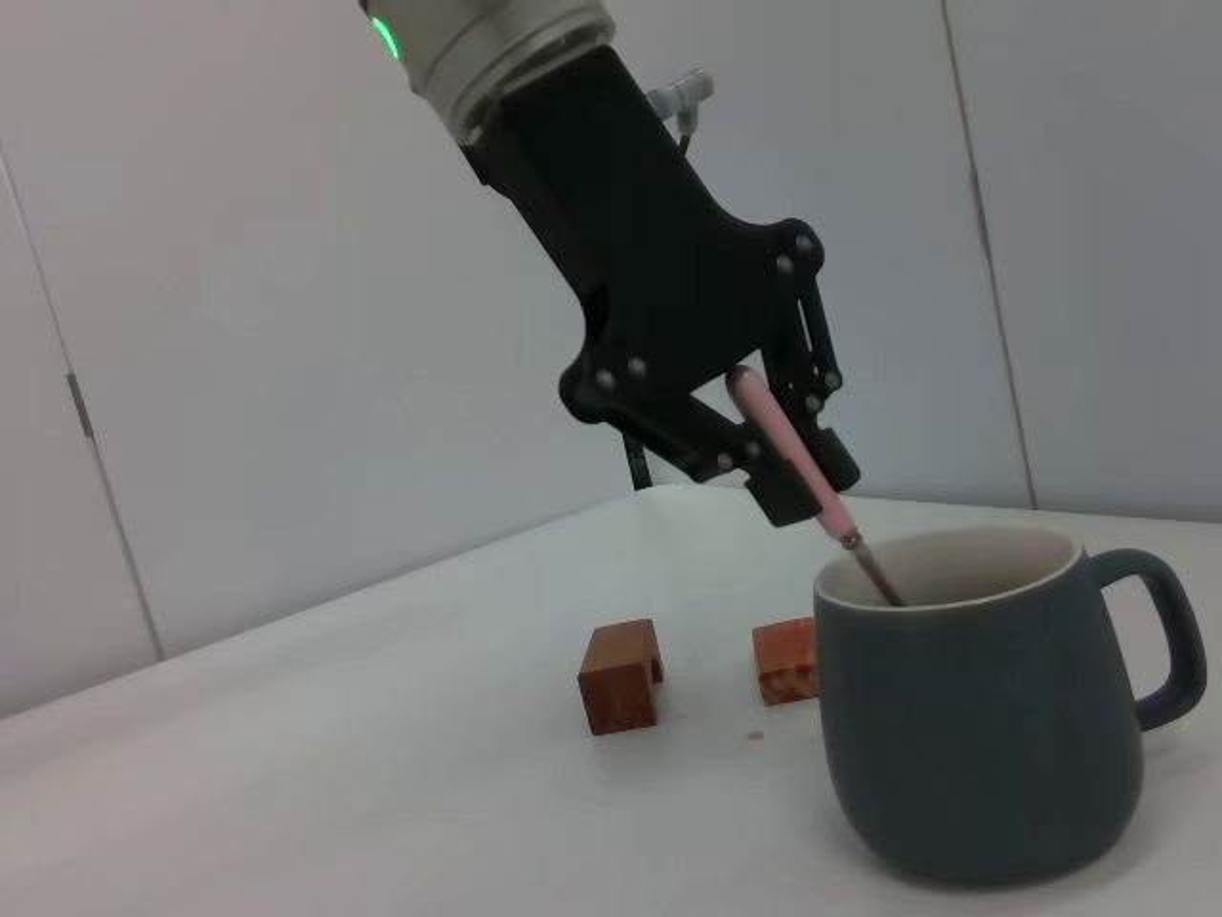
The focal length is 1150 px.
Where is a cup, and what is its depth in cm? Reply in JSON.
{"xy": [986, 725], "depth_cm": 32.4}
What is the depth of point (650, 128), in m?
0.35
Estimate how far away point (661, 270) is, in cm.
35.1
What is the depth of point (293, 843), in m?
0.47
